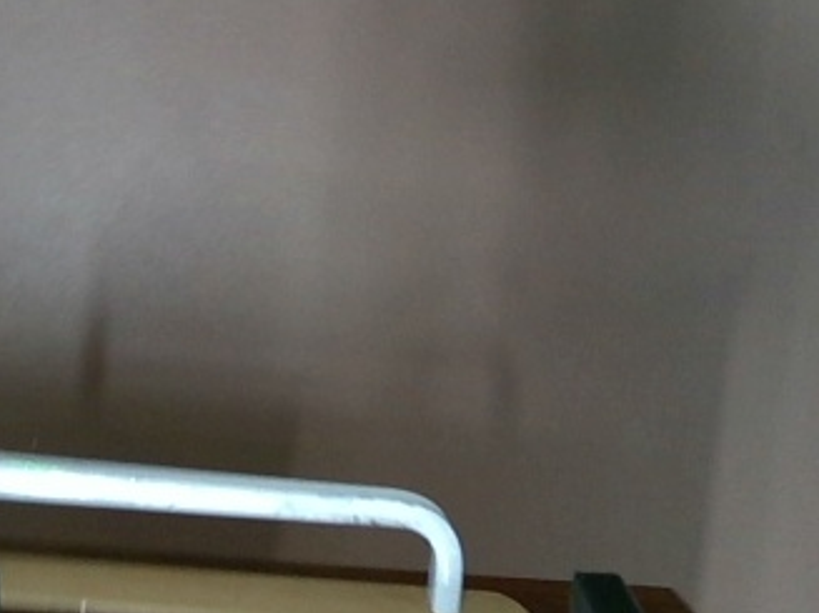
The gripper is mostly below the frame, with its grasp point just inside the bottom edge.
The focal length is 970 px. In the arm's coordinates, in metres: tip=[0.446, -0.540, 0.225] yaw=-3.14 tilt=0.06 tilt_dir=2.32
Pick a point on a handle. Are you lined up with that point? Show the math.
Handle: at (141, 496)
Spot straight below the gripper: (301, 306)
Error right in the picture ~ -0.043 m
Error up in the picture ~ -0.024 m
Picture right, in the arm's axes = (cos(yaw), sin(yaw)) = (cos(-3.14), sin(-3.14)) = (-1.000, -0.002)
Picture up, in the arm's axes = (-sin(yaw), cos(yaw)) = (0.002, -1.000)
Move = error right * picture right + error up * picture up = -0.043 * (-1.000, -0.002) + (-0.024) * (0.002, -1.000) = (0.043, 0.024) m
Target = tip + move = (0.446, -0.540) + (0.043, 0.024) = (0.489, -0.516) m
Length of the move = sqrt(0.043**2 + 0.024**2) = 0.049 m
Lined up (within 0.02 m)? 0.049 >= 0.02, so no
